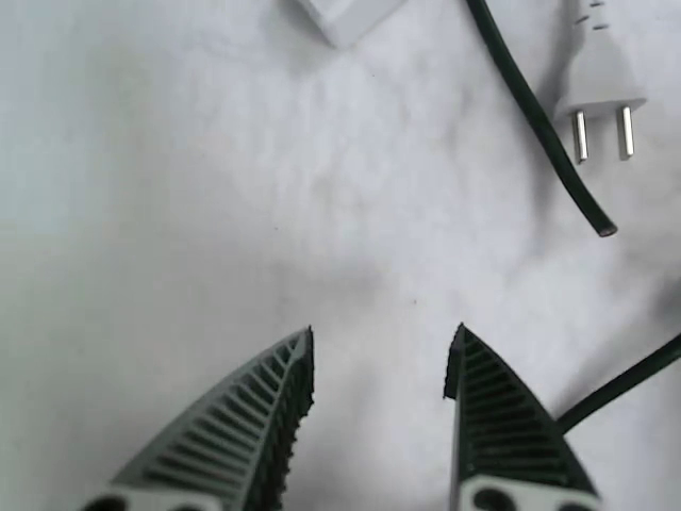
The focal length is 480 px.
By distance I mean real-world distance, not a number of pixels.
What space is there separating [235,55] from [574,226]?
0.394 feet

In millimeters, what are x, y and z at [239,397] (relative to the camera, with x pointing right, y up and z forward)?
(-19, -27, 93)

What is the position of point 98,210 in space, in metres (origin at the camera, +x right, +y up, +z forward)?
(-0.086, 0.017, 0.171)

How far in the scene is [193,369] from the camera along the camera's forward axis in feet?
0.545

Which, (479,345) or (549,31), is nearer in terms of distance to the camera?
(479,345)

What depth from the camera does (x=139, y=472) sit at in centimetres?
7.7

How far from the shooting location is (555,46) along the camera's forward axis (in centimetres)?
14.2

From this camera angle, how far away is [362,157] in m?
0.154

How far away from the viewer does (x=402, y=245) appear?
0.501ft

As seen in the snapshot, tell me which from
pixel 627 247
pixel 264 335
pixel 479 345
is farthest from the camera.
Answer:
pixel 264 335

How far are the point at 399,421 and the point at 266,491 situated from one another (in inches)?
3.20

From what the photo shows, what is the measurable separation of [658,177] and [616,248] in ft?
0.076

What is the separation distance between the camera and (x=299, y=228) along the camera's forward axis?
0.158 m

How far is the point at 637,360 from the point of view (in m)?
0.142

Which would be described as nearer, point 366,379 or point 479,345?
point 479,345

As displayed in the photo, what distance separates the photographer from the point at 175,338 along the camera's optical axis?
167mm

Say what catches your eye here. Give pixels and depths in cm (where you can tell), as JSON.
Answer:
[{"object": "white socket", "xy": [343, 15]}, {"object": "white two-prong plug", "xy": [601, 85], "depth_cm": 13.3}]

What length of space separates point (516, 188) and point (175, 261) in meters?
0.115
